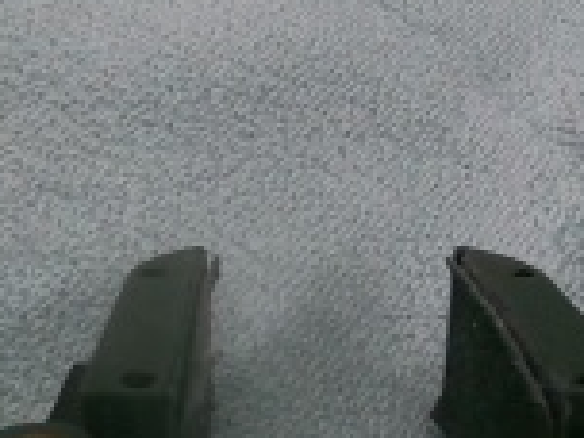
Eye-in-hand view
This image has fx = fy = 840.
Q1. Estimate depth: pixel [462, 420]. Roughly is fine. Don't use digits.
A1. Ten centimetres.

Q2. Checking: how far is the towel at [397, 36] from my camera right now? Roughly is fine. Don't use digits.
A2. Eighteen centimetres.

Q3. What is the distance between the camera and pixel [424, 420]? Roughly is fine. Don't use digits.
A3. Twelve centimetres.

